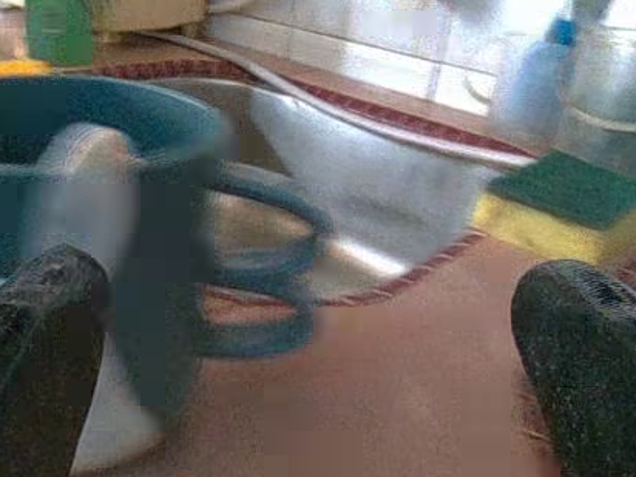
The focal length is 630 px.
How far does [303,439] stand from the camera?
0.191 meters

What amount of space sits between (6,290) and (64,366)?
0.040ft

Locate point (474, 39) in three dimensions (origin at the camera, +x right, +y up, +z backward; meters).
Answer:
(0.136, 0.175, -0.563)

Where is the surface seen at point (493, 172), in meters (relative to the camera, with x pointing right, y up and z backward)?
(0.126, 0.048, -0.467)

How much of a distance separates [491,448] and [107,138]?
152 millimetres

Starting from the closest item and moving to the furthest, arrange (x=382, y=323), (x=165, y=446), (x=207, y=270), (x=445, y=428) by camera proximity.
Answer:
(x=207, y=270) → (x=165, y=446) → (x=445, y=428) → (x=382, y=323)

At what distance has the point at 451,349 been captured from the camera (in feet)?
0.802

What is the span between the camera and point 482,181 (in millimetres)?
477

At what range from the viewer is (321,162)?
0.591 meters

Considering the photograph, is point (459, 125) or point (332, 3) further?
point (332, 3)

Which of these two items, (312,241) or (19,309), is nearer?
(19,309)

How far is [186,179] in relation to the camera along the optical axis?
0.438 feet

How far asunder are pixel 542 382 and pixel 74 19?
1.893 feet

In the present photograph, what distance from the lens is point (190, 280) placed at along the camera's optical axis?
14.9 centimetres

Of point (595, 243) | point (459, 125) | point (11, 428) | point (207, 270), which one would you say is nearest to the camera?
point (11, 428)

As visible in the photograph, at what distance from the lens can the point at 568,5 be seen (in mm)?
444

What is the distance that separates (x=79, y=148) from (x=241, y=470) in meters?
0.107

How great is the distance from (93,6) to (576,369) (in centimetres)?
62.5

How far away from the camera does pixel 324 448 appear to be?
0.620 ft

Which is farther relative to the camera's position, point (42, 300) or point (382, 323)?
point (382, 323)

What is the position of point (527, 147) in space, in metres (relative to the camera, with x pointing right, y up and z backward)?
(0.157, 0.069, -0.487)

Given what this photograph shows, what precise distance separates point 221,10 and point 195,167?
2.141 ft

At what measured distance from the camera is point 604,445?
0.077m
